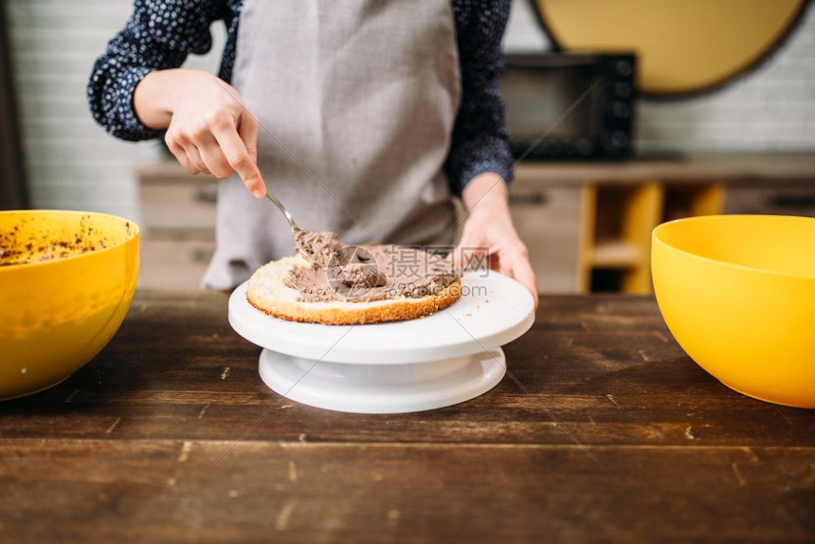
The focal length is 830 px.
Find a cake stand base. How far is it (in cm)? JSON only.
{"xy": [383, 382], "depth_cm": 75.5}
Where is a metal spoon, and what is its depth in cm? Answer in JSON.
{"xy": [309, 236], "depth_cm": 90.6}
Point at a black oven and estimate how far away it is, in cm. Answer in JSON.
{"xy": [570, 104], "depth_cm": 203.8}
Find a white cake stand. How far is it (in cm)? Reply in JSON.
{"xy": [391, 352], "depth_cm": 70.1}
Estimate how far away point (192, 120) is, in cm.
85.4
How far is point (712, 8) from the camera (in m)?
2.26
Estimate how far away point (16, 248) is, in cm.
88.8
